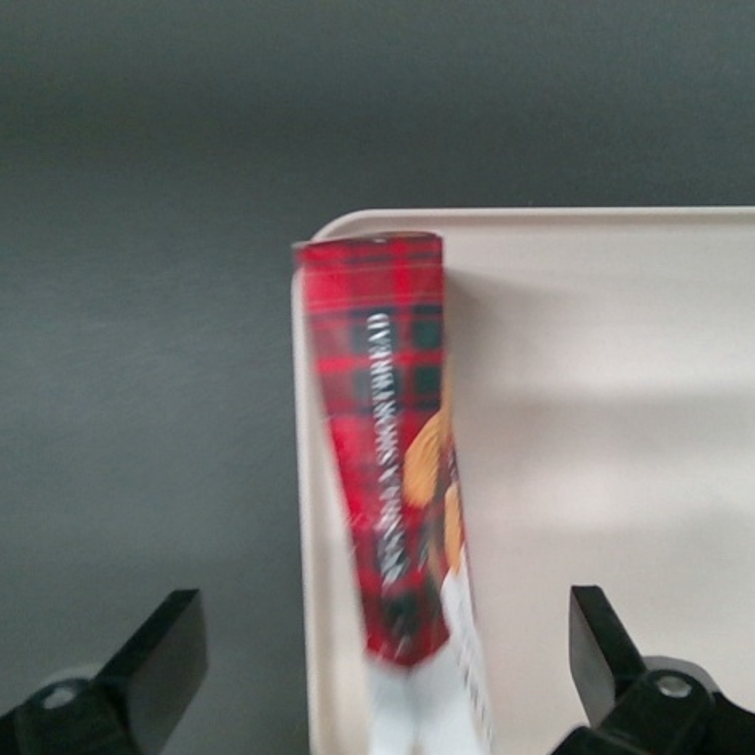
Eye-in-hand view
> how far sideways is the box @ (394, 434) from the tool tip
Tell me briefly.
Measured sideways from the fingers, the position of the box @ (394, 434) is 2mm right.
> Moving forward 80mm along where it's aimed, does the hand stay short of the box @ (394, 434)? Reply YES or NO.
NO
